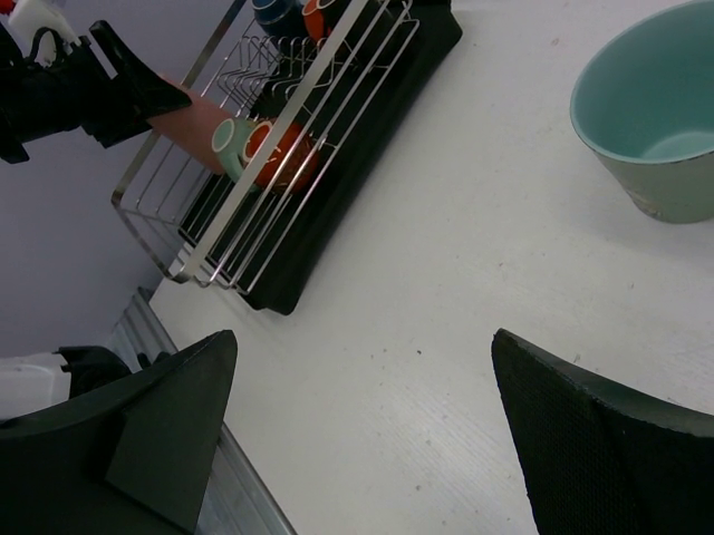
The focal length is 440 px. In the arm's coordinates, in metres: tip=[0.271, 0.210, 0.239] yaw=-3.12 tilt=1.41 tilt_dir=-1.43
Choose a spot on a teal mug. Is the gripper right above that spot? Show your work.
Teal mug: at (643, 95)
Where the gripper would land: (556, 421)
Error right in the picture ≈ 0.114 m
Error up in the picture ≈ 0.189 m
Picture right, in the arm's axes = (cos(yaw), sin(yaw)) = (cos(-3.12), sin(-3.12)) = (-1.000, -0.022)
Picture up, in the arm's axes = (-sin(yaw), cos(yaw)) = (0.022, -1.000)
Move = error right × picture right + error up × picture up = 0.114 × (-1.000, -0.022) + 0.189 × (0.022, -1.000) = (-0.110, -0.192) m
Goal = tip + move = (0.271, 0.210) + (-0.110, -0.192) = (0.161, 0.018) m
Distance to move = √((-0.110)² + (-0.192)²) = 0.221 m
Lined up (within 0.02 m)? 0.221 ≥ 0.02, so no
